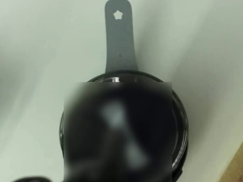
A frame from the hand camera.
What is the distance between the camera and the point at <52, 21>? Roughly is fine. 36 centimeters
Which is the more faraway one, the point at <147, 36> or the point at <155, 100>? the point at <147, 36>
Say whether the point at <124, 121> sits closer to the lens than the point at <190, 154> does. yes
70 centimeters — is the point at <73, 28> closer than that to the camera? yes
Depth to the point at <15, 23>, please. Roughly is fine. 36 centimeters
